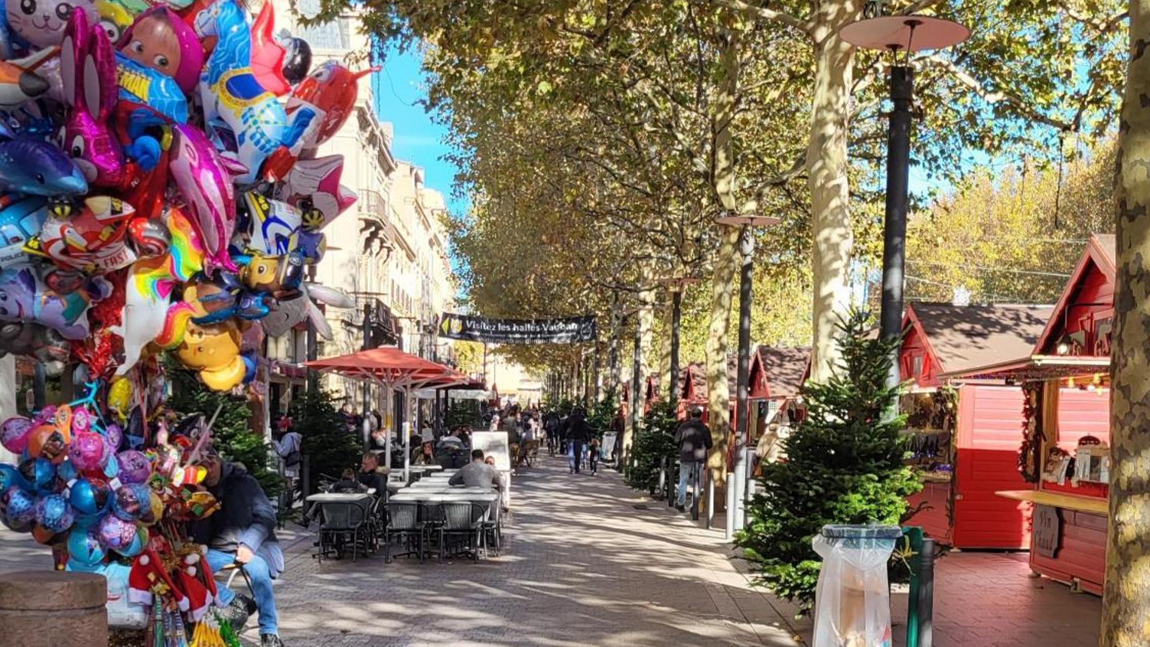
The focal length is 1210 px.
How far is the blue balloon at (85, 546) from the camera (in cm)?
763.5
